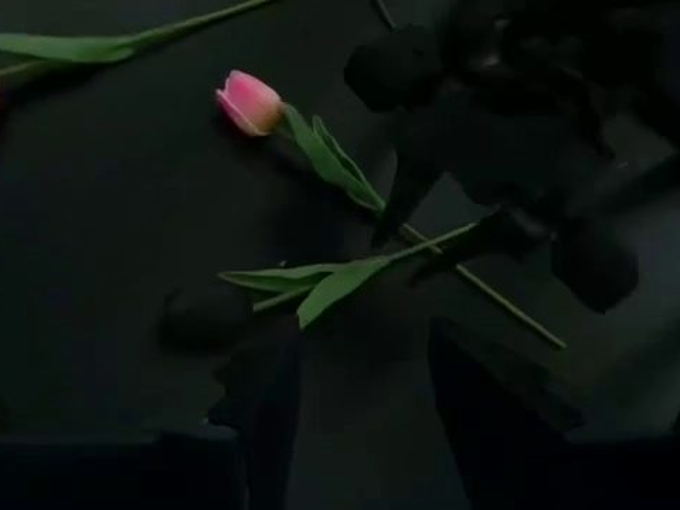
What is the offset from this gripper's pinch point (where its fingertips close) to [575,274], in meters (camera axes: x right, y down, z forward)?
(0.107, -0.011, 0.115)

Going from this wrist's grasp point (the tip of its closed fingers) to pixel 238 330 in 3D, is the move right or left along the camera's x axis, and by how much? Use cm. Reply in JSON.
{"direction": "left", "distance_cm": 6.5}

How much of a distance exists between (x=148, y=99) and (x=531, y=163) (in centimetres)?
25.2

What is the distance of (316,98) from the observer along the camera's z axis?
0.379 metres

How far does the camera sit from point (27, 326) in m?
0.225

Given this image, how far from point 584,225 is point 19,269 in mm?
292

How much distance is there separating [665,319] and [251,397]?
512mm

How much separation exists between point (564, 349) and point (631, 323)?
0.101m

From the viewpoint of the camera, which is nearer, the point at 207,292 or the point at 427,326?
the point at 207,292

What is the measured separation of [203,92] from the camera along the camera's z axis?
333 mm

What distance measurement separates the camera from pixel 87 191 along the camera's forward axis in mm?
267

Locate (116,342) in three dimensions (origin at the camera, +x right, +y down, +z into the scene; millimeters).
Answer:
(-120, 47, 240)

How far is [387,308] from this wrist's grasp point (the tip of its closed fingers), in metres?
0.217

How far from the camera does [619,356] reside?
1.335 ft

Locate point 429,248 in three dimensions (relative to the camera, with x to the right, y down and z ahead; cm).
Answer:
(6.9, -0.5, 35.8)

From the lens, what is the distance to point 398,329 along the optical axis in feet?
1.053

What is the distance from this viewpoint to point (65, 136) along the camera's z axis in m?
0.274

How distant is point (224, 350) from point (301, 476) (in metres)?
0.083

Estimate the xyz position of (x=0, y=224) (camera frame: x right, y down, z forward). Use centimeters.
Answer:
(-18.3, -1.6, 23.9)

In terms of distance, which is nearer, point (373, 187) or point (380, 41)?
point (380, 41)

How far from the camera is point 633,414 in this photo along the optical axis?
38.7 cm

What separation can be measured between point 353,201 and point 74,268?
7.61 inches

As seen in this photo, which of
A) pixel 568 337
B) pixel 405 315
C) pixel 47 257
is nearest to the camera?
pixel 47 257

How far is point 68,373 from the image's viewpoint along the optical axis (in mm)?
225

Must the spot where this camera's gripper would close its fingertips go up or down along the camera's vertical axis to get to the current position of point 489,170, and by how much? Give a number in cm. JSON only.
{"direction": "up", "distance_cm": 5.5}

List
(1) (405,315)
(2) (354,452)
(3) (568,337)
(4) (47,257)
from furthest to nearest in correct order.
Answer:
(3) (568,337) > (1) (405,315) > (2) (354,452) > (4) (47,257)

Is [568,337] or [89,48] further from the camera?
[568,337]
